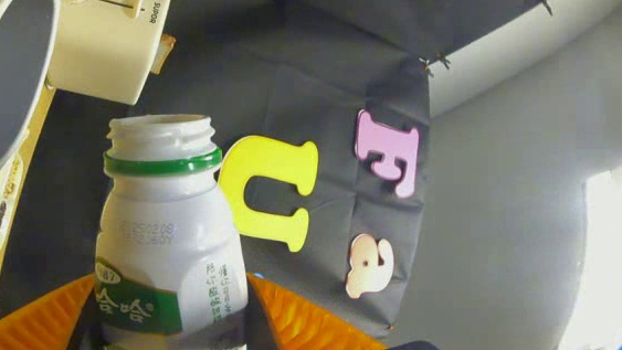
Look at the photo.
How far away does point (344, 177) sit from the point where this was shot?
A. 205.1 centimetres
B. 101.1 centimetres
B
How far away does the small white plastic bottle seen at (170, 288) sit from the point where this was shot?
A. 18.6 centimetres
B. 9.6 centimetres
B
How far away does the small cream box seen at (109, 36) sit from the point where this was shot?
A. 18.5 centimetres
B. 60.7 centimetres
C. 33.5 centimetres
C
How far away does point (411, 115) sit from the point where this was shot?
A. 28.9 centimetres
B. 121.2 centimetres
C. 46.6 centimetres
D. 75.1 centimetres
B
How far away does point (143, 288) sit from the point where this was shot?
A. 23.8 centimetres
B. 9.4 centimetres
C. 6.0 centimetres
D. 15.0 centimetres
B
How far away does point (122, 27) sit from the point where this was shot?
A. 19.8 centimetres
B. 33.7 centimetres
B
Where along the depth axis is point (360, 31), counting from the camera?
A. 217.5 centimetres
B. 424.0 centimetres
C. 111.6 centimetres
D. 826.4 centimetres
C
